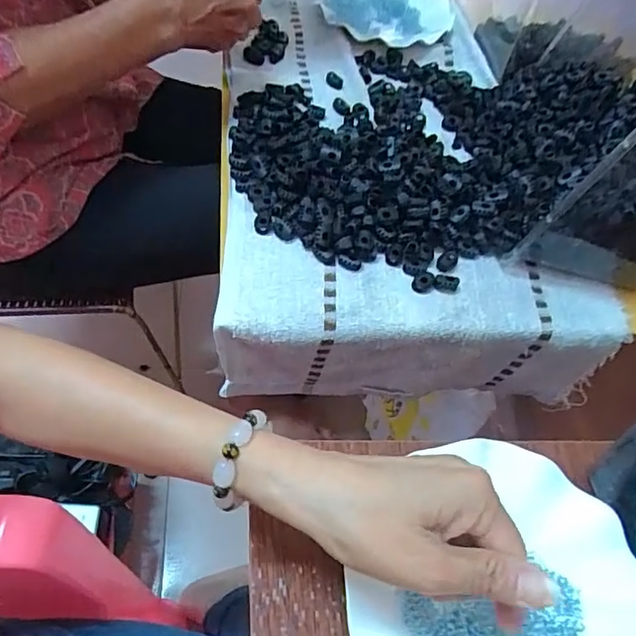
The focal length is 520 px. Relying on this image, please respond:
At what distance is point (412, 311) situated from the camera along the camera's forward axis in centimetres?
47.2

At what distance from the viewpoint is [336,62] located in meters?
0.66

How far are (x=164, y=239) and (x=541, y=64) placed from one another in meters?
0.47

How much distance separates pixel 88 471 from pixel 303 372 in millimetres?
335

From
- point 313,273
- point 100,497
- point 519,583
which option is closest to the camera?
point 519,583

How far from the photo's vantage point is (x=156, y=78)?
2.257ft

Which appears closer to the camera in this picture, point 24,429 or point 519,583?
point 519,583

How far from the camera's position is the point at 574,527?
33.2 cm

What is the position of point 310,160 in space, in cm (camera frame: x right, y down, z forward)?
(-0.9, -14.7, 51.5)

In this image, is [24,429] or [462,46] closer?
[24,429]

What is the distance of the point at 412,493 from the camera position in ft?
0.75

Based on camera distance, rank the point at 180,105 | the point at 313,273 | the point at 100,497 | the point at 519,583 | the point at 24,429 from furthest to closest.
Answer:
the point at 180,105
the point at 100,497
the point at 313,273
the point at 24,429
the point at 519,583

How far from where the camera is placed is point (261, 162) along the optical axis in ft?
1.74

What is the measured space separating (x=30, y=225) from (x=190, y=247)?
0.537ft

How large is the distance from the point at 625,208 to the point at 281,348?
0.31 m

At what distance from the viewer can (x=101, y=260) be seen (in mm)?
594

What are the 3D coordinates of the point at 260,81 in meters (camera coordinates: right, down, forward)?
(-0.067, -0.265, 0.622)

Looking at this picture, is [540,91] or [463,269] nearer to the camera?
[463,269]

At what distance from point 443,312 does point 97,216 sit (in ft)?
1.23

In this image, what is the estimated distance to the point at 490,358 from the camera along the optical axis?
0.51 metres

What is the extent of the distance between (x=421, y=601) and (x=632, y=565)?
0.436ft

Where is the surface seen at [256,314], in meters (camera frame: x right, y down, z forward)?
(-0.054, -0.002, 0.446)

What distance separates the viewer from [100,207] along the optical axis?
0.56 meters
